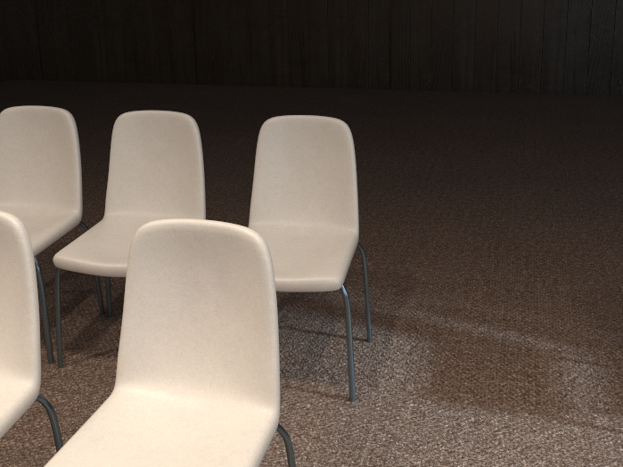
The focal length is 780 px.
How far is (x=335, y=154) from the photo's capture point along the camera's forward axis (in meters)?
2.98

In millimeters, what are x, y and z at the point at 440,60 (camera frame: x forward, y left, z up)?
(7731, -1305, 1741)

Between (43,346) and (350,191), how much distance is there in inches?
54.5

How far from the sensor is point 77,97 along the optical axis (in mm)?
7913

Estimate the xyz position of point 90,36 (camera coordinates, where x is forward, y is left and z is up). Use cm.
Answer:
(855, 249, 221)

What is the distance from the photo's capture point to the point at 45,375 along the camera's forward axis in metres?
3.00

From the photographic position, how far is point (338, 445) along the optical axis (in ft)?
8.50

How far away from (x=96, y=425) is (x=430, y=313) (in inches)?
71.5

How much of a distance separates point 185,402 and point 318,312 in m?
1.48

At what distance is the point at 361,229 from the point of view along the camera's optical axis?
432 centimetres

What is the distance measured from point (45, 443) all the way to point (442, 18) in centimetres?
609

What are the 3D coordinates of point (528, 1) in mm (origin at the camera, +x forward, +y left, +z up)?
(7324, -2099, 2227)

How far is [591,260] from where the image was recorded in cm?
387

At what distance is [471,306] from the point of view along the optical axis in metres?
3.46

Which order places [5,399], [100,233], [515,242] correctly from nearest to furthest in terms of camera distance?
[5,399], [100,233], [515,242]

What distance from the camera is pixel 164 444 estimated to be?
1.86 meters

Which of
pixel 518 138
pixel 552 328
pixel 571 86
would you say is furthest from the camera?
pixel 571 86

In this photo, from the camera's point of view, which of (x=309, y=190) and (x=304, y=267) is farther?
(x=309, y=190)

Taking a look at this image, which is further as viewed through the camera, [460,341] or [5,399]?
[460,341]

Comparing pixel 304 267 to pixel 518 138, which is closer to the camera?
pixel 304 267

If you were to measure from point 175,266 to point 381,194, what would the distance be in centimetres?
300

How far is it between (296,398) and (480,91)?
5590 mm

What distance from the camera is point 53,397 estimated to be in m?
2.86
